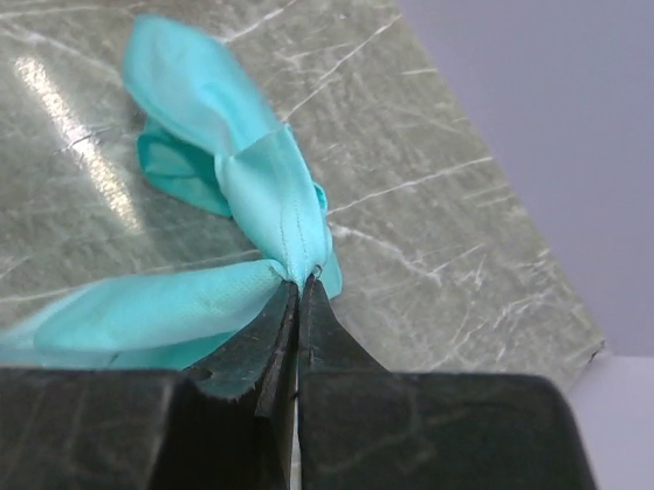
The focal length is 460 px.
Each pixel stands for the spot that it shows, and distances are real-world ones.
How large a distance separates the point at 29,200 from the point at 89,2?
223 millimetres

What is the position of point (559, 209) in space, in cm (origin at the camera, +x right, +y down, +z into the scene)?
(32.2, -4.9, 63.9)

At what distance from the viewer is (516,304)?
0.64m

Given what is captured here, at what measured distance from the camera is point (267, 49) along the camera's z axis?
549 mm

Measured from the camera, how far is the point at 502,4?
540 mm

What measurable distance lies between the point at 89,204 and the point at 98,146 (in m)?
0.06

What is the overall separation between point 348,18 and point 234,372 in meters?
0.62

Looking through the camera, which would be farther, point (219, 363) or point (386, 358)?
point (386, 358)

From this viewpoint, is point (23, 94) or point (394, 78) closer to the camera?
point (23, 94)

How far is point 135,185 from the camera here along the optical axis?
1.519 feet

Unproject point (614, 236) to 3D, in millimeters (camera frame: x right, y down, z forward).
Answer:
(374, -11, 600)

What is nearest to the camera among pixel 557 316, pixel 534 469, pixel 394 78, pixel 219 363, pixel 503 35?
pixel 534 469

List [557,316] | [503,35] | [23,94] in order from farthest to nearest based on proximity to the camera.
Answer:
[557,316]
[503,35]
[23,94]

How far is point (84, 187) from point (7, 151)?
7.4 cm

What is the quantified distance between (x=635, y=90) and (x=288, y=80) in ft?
1.26

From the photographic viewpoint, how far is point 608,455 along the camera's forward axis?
0.56m

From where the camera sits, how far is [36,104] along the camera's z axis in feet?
1.44

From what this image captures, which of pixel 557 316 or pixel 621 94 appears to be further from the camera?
pixel 557 316

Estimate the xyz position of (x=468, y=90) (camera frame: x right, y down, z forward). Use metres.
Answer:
(0.197, -0.216, 0.638)

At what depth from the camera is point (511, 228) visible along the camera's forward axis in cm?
66.0

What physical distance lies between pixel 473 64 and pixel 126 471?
2.200ft

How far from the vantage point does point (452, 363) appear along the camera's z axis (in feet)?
1.92

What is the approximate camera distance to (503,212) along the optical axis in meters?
0.66
